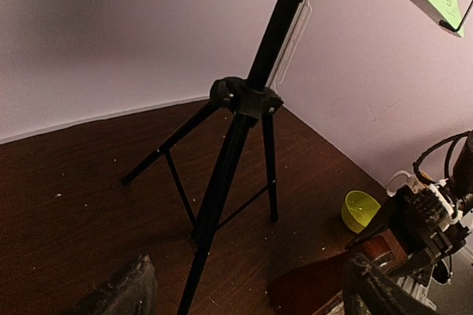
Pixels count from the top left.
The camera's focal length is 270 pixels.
In the camera's image, would moving the thin black page-holder rod @ (443,23) straight to the right head it toward the tripod leg @ (139,169)?
no

Where would the tripod leg @ (139,169) land, top or bottom, once the image is given a quarter-turn counterclockwise?
bottom

Within the frame, could more equal-width items be lined up side by side to the right of the thin black page-holder rod @ (443,23) than to its left?
no

